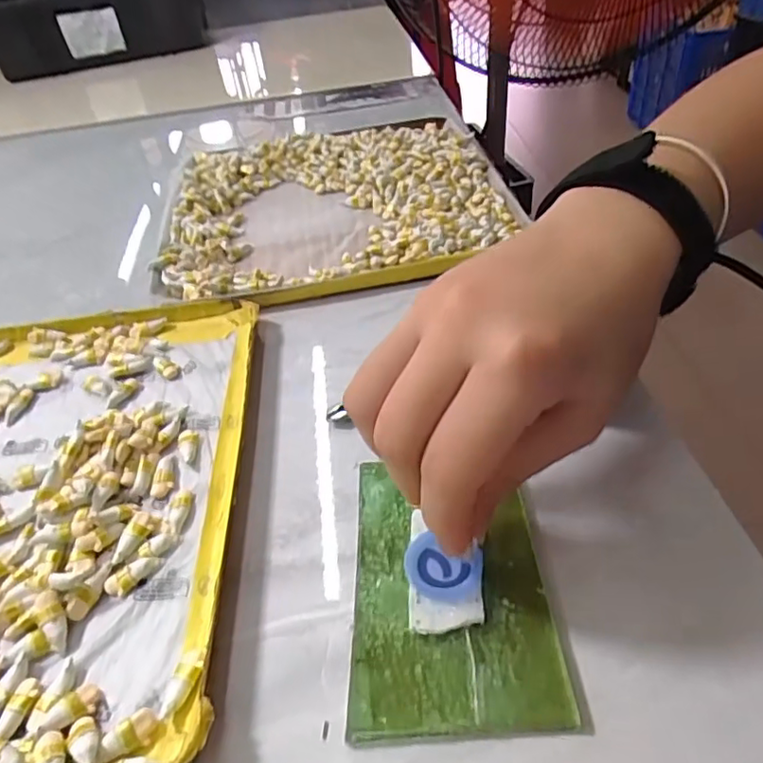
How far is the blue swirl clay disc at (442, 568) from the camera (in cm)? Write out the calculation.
Edge pixels: (403, 567), (483, 567)
Physical size ≈ 2.8 cm
Size in pixels = 483 − 403 = 80 px
Focal length ≈ 600 px
Depth = focal length × physical size / size in pixels = 600 × 2.8 / 80 = 21.0 cm
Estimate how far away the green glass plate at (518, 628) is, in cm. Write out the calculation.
Edge pixels: (373, 461), (373, 743)
Physical size ≈ 10.1 cm
Size in pixels = 743 − 461 = 282 px
Depth = focal length × physical size / size in pixels = 600 × 10.1 / 282 = 21.5 cm
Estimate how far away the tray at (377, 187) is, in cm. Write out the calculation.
Edge pixels: (150, 265), (517, 203)
Physical size ≈ 27.0 cm
Size in pixels = √((517 − 150)² + (265 − 203)²) = 372 px
Depth = focal length × physical size / size in pixels = 600 × 27.0 / 372 = 43.5 cm
